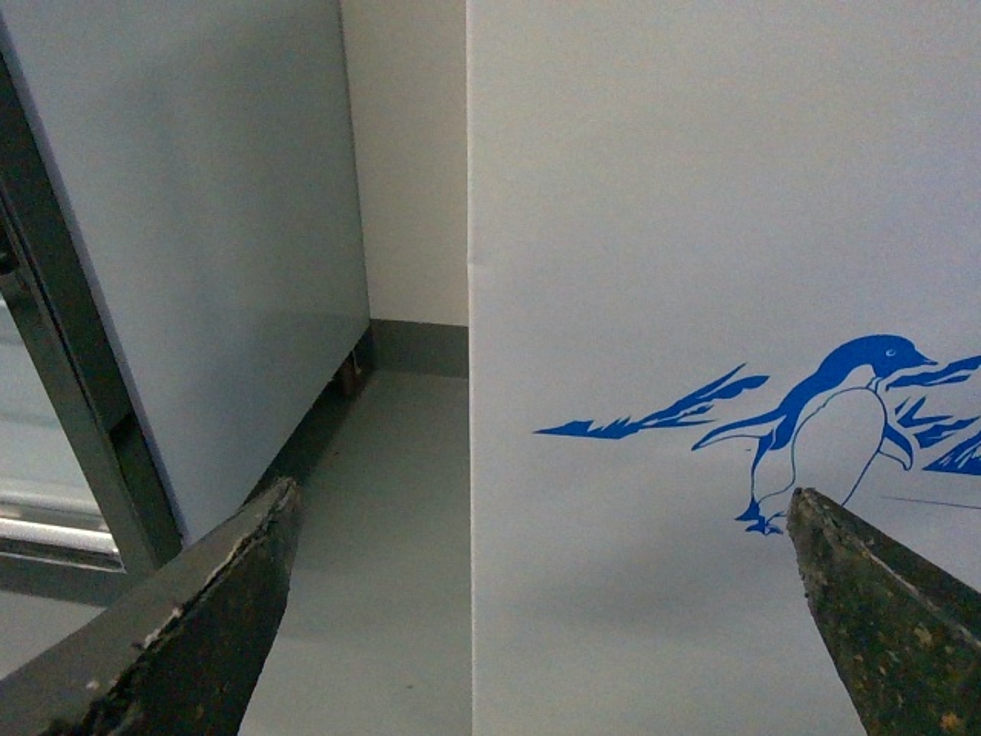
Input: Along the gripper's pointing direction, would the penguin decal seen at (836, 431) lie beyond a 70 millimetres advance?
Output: yes
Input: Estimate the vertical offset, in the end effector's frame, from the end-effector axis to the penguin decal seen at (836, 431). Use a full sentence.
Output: The gripper's vertical error to the penguin decal seen at (836, 431), expressed in its own frame, is 105 millimetres down.
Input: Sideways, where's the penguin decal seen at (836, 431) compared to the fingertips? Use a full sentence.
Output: The left-right offset of the penguin decal seen at (836, 431) with respect to the end effector is 163 millimetres right.
